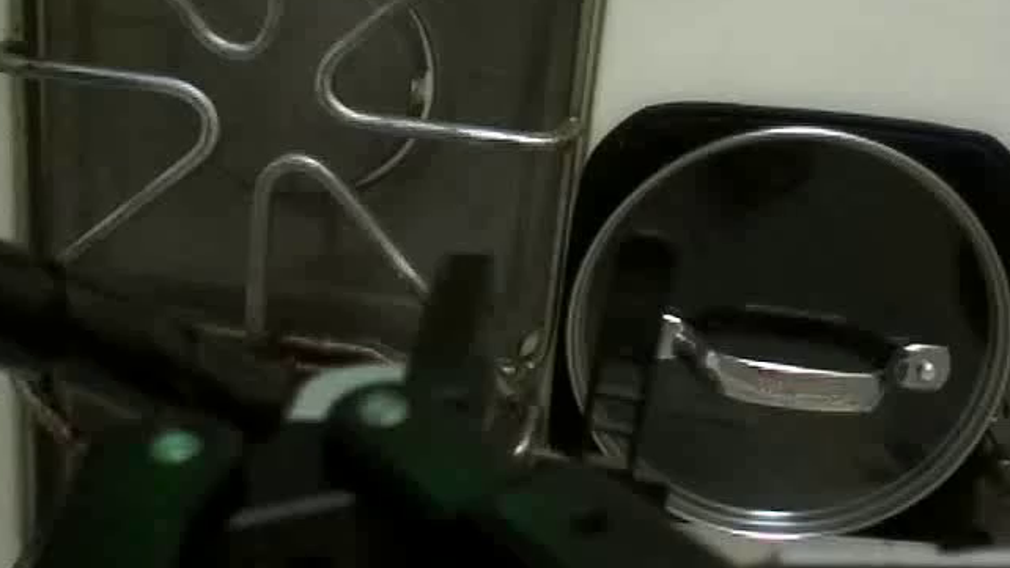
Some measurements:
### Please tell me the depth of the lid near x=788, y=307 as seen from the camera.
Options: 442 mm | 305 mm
442 mm

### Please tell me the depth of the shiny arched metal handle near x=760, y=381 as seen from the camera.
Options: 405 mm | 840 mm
405 mm

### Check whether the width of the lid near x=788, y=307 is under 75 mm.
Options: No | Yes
No

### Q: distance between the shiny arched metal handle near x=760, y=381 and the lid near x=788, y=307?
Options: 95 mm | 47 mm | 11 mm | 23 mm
47 mm

